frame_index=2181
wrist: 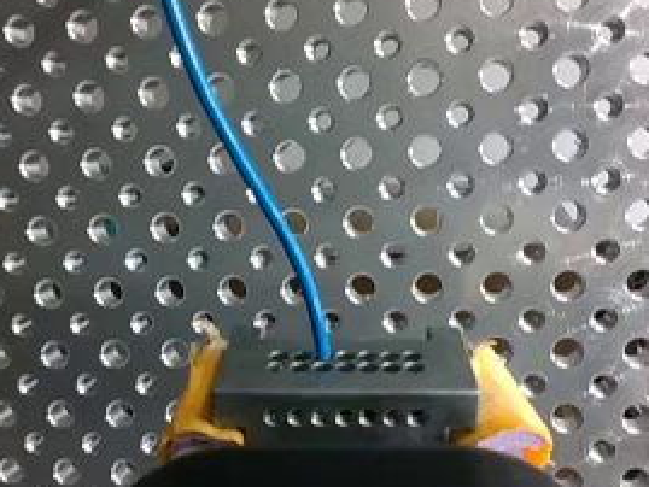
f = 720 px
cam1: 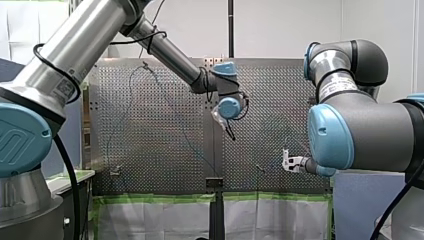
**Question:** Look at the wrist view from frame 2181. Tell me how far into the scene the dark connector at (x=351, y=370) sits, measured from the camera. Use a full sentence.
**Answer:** The depth of the dark connector at (x=351, y=370) is 118 millimetres.

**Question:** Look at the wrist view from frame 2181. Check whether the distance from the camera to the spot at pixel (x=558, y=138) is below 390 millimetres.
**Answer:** Yes

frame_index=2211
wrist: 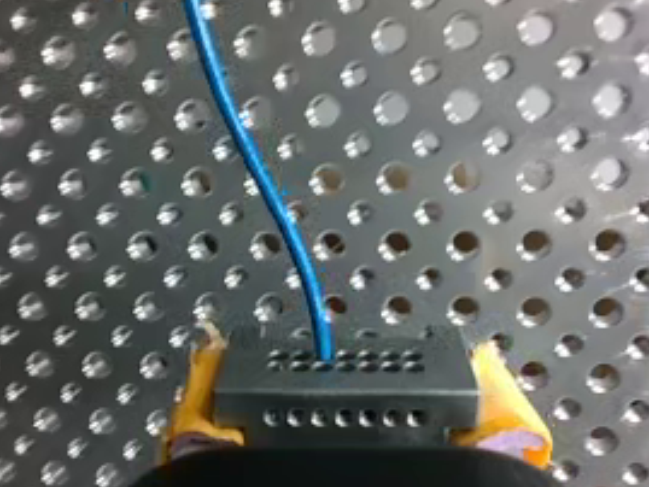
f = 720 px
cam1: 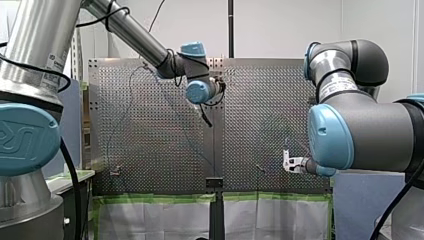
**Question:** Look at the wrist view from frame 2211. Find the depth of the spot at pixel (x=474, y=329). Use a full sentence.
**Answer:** Seen from the camera, the spot at pixel (x=474, y=329) lies at a depth of 218 millimetres.

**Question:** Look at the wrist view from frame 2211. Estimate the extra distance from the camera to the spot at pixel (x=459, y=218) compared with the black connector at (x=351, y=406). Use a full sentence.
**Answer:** Taking the black connector at (x=351, y=406) as the reference, the spot at pixel (x=459, y=218) is farther away by 102 millimetres.

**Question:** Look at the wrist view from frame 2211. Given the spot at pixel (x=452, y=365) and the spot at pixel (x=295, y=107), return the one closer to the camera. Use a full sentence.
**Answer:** Checking the spot at pixel (x=452, y=365) against the spot at pixel (x=295, y=107), the one with less depth is the spot at pixel (x=452, y=365).

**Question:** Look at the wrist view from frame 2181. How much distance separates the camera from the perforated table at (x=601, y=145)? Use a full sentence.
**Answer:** The camera's distance to the perforated table at (x=601, y=145) comes out to 205 millimetres.

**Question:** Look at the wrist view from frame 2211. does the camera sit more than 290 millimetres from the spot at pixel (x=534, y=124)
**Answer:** No

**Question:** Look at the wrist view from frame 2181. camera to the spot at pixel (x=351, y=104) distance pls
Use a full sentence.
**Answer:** The distance between the lens and the spot at pixel (x=351, y=104) is 213 millimetres.

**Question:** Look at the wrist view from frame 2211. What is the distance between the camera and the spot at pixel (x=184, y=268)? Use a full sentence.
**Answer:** Along the camera's viewing axis, the spot at pixel (x=184, y=268) is 230 millimetres out.

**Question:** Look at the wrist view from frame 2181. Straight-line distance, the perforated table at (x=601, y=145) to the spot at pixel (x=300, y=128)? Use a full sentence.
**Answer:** Taking depth into account, the perforated table at (x=601, y=145) and the spot at pixel (x=300, y=128) are 86 millimetres apart.

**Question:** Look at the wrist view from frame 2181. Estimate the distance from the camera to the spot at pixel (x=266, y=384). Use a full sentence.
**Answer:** Along the camera's viewing axis, the spot at pixel (x=266, y=384) is 113 millimetres out.

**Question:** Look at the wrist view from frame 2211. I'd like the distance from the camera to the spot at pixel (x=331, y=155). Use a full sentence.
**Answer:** The spot at pixel (x=331, y=155) lies at roughly 216 millimetres from the camera.

